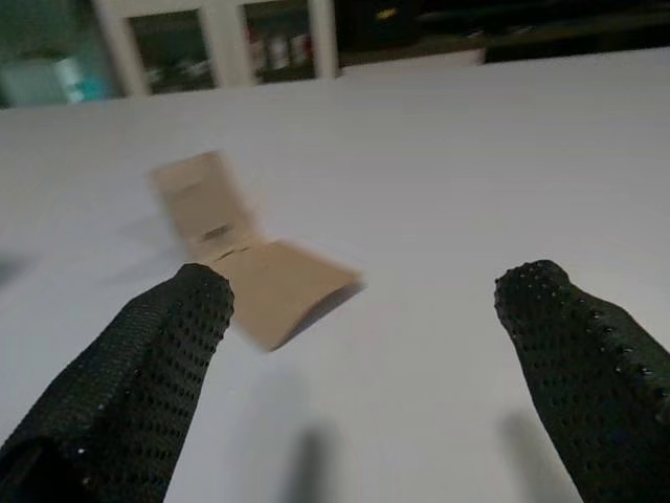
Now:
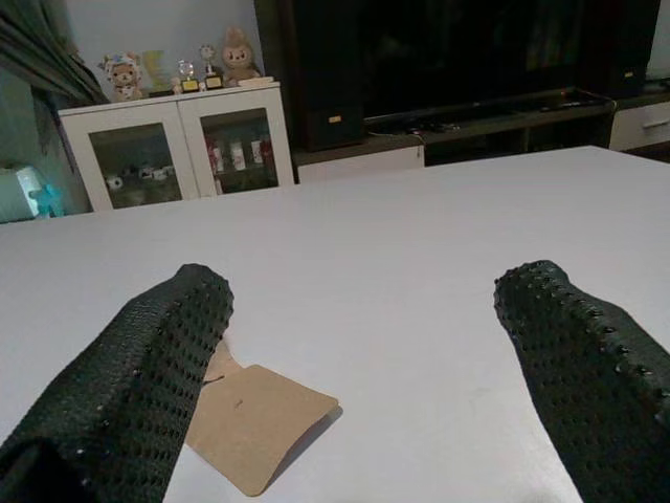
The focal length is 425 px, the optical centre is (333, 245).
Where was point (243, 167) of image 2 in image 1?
[284, 64]
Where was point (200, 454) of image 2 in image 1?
hidden
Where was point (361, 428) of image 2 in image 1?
[382, 300]
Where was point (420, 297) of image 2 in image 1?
[458, 187]
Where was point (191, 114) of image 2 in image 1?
[232, 2]
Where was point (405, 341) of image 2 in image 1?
[437, 227]
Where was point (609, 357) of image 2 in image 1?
on the gripper
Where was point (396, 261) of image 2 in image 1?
[436, 153]
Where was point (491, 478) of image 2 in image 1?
hidden
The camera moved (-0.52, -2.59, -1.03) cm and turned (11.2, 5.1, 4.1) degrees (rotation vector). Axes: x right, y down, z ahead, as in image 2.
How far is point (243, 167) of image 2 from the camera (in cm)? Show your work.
Match in image 1: (284, 64)
Lens distortion: small
With the camera's turn undone = (284, 64) rotated by (-11.2, -5.1, -4.1) degrees = (240, 159)
Disparity in y = 159 - 167 = -8 px, too small to triangulate
Depth by eye ≈ 147.3 cm
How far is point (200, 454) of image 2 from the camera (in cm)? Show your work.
Match in image 1: hidden, so can't triangulate
Depth by eye ≈ 21.6 cm
